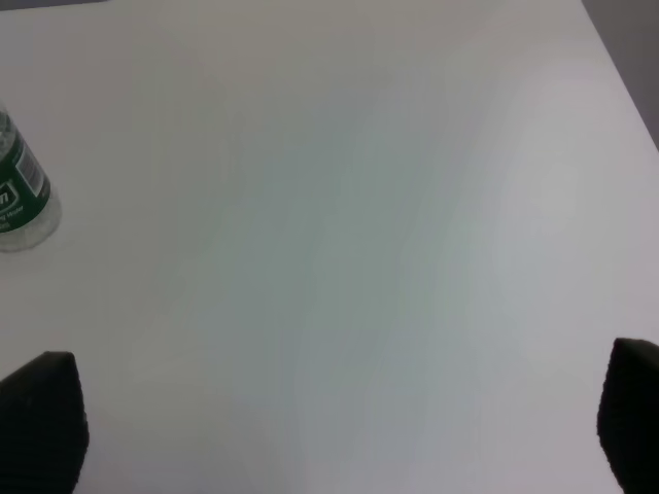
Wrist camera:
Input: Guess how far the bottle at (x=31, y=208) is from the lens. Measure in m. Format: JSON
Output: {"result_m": 0.403}
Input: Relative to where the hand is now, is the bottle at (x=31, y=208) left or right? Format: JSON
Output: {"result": "left"}
